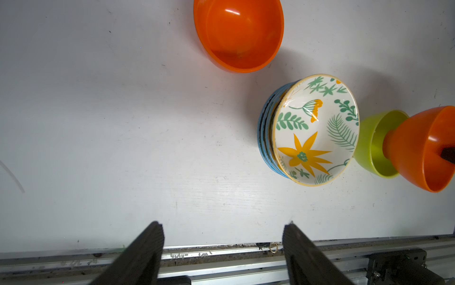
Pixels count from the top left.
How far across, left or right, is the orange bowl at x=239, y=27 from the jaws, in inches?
right by 0.8 inches
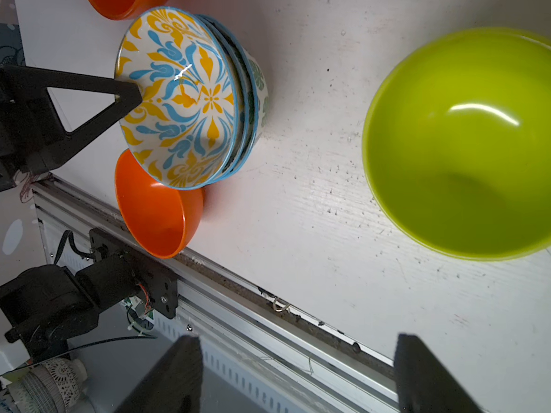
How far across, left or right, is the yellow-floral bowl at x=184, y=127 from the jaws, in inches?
left by 3.8 inches
